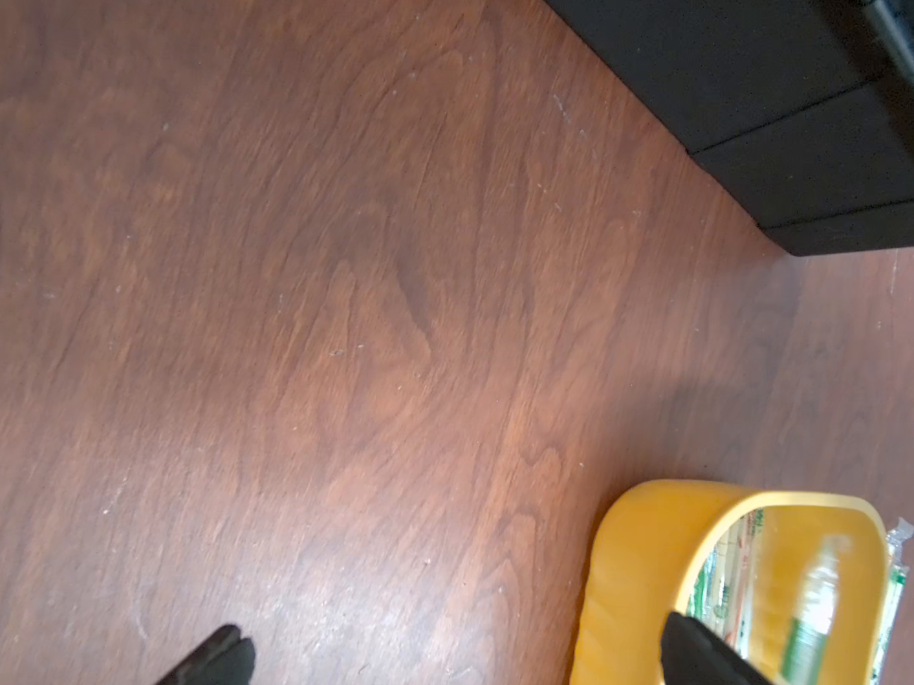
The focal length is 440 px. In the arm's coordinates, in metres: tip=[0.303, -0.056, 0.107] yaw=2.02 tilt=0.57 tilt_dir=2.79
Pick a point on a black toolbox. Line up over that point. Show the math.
Black toolbox: pixel (887, 115)
Going straight down, the gripper lands at: (368, 492)
Gap right in the image ≈ 0.176 m
Gap up in the image ≈ 0.137 m
Image right, in the arm's axes = (cos(yaw), sin(yaw)) = (cos(2.02), sin(2.02)) = (-0.434, 0.901)
Image up, in the arm's axes = (-sin(yaw), cos(yaw)) = (-0.901, -0.434)
Move = gap right × image right + gap up × image up = 0.176 × (-0.434, 0.901) + 0.137 × (-0.901, -0.434) = (-0.200, 0.099) m
Target = tip + move = (0.303, -0.056) + (-0.200, 0.099) = (0.103, 0.043) m
Distance to move = √((-0.200)² + 0.099²) = 0.223 m
Already lined up (within 0.02 m)? 0.223 ≥ 0.02, so no
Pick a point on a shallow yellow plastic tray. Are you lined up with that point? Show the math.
Shallow yellow plastic tray: pixel (663, 525)
Going straight down, the gripper lands at: (368, 492)
Gap right in the image ≈ 0.121 m
Gap up in the image ≈ -0.018 m
Image right, in the arm's axes = (cos(yaw), sin(yaw)) = (cos(2.02), sin(2.02)) = (-0.434, 0.901)
Image up, in the arm's axes = (-sin(yaw), cos(yaw)) = (-0.901, -0.434)
Move = gap right × image right + gap up × image up = 0.121 × (-0.434, 0.901) + (-0.018) × (-0.901, -0.434) = (-0.036, 0.117) m
Target = tip + move = (0.303, -0.056) + (-0.036, 0.117) = (0.267, 0.061) m
Distance to move = √((-0.036)² + 0.117²) = 0.122 m
Lined up (within 0.02 m)? 0.122 ≥ 0.02, so no
